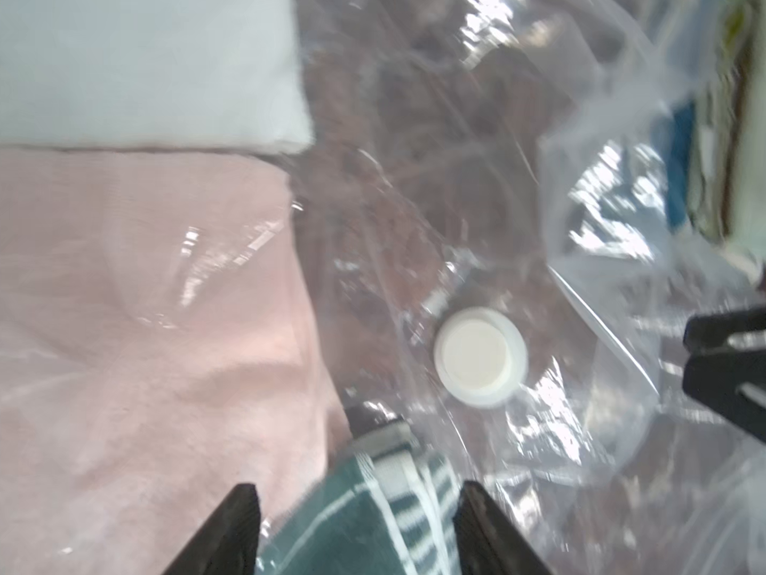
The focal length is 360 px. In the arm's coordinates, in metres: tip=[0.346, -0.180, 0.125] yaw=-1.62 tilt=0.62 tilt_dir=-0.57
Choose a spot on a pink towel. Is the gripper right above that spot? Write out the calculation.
Pink towel: at (96, 322)
Going straight down, the gripper lands at: (290, 403)
Error right in the image ~ -0.093 m
Error up in the image ~ 0.043 m
Image right, in the arm's axes = (cos(yaw), sin(yaw)) = (cos(-1.62), sin(-1.62)) = (-0.049, -0.999)
Image up, in the arm's axes = (-sin(yaw), cos(yaw)) = (0.999, -0.049)
Move = error right * image right + error up * image up = -0.093 * (-0.049, -0.999) + 0.043 * (0.999, -0.049) = (0.048, 0.091) m
Target = tip + move = (0.346, -0.180) + (0.048, 0.091) = (0.394, -0.089) m
Length of the move = sqrt(0.048**2 + 0.091**2) = 0.103 m
Lined up (within 0.02 m)? 0.103 >= 0.02, so no
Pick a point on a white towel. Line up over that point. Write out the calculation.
White towel: at (70, 62)
Going straight down, the gripper lands at: (290, 403)
Error right in the image ~ -0.107 m
Error up in the image ~ 0.160 m
Image right, in the arm's axes = (cos(yaw), sin(yaw)) = (cos(-1.62), sin(-1.62)) = (-0.049, -0.999)
Image up, in the arm's axes = (-sin(yaw), cos(yaw)) = (0.999, -0.049)
Move = error right * image right + error up * image up = -0.107 * (-0.049, -0.999) + 0.160 * (0.999, -0.049) = (0.165, 0.099) m
Target = tip + move = (0.346, -0.180) + (0.165, 0.099) = (0.511, -0.081) m
Length of the move = sqrt(0.165**2 + 0.099**2) = 0.192 m
Lined up before the move (within 0.02 m)? 0.192 >= 0.02, so no
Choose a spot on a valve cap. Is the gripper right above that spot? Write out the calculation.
Valve cap: at (481, 362)
Going straight down, the gripper lands at: (290, 403)
Error right in the image ~ 0.130 m
Error up in the image ~ 0.016 m
Image right, in the arm's axes = (cos(yaw), sin(yaw)) = (cos(-1.62), sin(-1.62)) = (-0.049, -0.999)
Image up, in the arm's axes = (-sin(yaw), cos(yaw)) = (0.999, -0.049)
Move = error right * image right + error up * image up = 0.130 * (-0.049, -0.999) + 0.016 * (0.999, -0.049) = (0.010, -0.131) m
Target = tip + move = (0.346, -0.180) + (0.010, -0.131) = (0.356, -0.311) m
Length of the move = sqrt(0.010**2 + (-0.131)**2) = 0.131 m
Lined up (within 0.02 m)? 0.131 >= 0.02, so no
